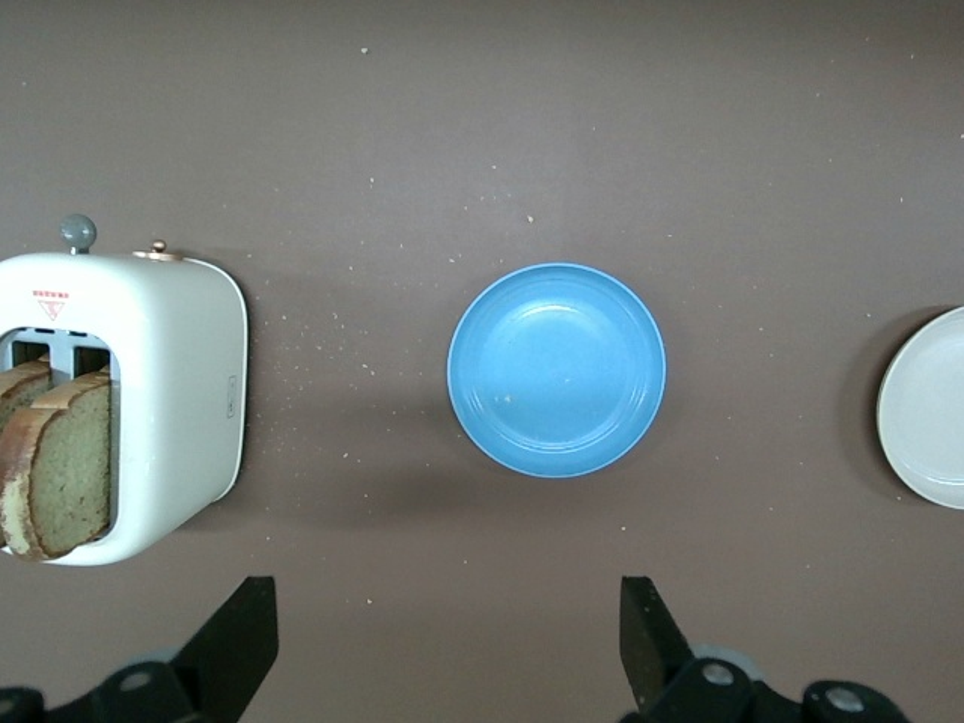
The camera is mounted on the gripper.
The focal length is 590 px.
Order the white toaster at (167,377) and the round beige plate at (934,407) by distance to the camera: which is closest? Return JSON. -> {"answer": "white toaster"}
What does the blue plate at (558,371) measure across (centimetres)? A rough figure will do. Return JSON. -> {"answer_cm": 20}
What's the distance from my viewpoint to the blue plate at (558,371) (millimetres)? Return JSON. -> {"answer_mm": 548}
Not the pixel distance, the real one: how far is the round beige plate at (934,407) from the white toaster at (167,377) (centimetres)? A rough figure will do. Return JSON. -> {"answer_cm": 67}
